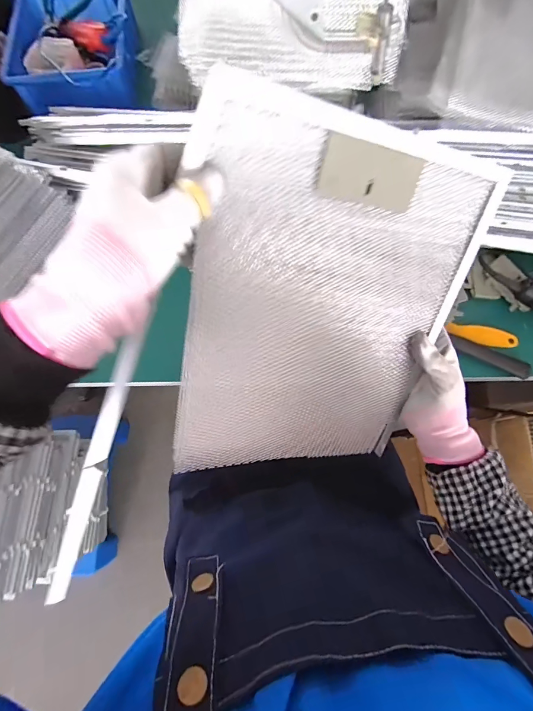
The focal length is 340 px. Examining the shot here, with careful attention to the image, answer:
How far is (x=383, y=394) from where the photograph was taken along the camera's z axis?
389 millimetres

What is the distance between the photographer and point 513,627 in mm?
208

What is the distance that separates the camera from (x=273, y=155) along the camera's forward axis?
23.2 centimetres

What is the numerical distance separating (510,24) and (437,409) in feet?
1.580

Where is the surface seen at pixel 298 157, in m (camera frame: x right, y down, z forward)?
(0.023, -0.138, 0.236)

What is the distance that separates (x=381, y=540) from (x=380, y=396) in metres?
0.155

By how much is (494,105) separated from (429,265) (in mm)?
279

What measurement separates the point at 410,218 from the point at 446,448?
0.247 meters

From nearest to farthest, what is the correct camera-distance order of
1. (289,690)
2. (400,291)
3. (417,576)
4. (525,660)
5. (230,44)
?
(289,690) < (525,660) < (417,576) < (400,291) < (230,44)

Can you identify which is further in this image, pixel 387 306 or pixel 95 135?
pixel 95 135

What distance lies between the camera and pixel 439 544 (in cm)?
26.7

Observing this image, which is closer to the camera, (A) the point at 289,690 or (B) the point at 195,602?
(A) the point at 289,690

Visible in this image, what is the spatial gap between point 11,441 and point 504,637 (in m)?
0.303

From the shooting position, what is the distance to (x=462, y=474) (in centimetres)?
35.9

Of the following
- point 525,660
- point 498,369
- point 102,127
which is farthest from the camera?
point 102,127

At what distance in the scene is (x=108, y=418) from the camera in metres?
0.302

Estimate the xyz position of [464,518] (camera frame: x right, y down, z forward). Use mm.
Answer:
(210, 172, 357)

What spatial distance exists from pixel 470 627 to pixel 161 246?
29.6 centimetres

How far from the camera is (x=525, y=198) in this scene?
1.545 feet

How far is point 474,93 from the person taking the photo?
418 millimetres

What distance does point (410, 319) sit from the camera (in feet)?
1.127

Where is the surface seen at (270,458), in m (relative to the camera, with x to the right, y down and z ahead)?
(0.004, 0.119, 0.392)

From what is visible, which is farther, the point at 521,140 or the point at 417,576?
the point at 521,140
